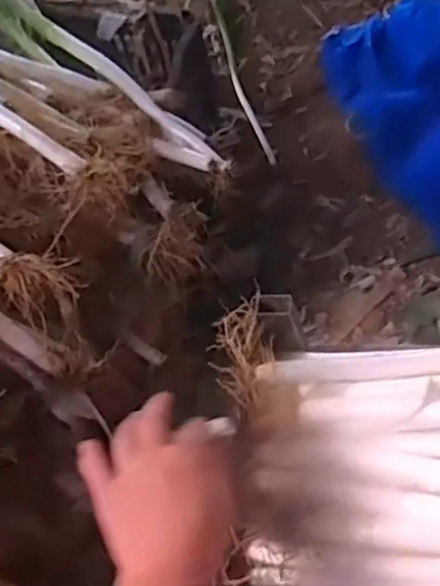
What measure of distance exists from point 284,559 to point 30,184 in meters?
0.452

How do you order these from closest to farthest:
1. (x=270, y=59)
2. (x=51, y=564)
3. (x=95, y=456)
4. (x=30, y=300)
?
1. (x=95, y=456)
2. (x=30, y=300)
3. (x=51, y=564)
4. (x=270, y=59)

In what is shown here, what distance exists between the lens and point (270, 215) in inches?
42.42

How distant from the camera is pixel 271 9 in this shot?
4.549 ft

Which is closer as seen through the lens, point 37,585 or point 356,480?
point 356,480

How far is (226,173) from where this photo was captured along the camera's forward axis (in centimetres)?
79.3

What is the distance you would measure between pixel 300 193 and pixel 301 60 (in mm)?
349

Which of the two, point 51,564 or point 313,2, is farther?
point 313,2

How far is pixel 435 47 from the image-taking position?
1.106 m

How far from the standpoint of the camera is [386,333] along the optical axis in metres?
0.962

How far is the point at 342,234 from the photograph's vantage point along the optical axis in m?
1.077

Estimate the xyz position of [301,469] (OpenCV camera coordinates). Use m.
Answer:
(0.072, 0.152, 0.568)

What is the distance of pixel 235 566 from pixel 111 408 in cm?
24.6

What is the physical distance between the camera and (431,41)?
111.8cm

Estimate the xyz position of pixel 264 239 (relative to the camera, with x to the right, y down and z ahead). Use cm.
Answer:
(7.4, -8.8, 106.4)

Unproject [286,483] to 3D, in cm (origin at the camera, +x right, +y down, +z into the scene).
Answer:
(5.9, 16.3, 56.8)

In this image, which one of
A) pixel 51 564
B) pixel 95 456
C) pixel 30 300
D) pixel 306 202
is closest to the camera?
pixel 95 456

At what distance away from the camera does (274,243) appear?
3.498 ft

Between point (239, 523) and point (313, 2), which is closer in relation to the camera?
point (239, 523)

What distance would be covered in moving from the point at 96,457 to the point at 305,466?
0.600 feet

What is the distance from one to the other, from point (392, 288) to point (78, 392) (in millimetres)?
512

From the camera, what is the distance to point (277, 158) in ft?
3.831

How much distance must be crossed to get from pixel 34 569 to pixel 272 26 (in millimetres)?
1103
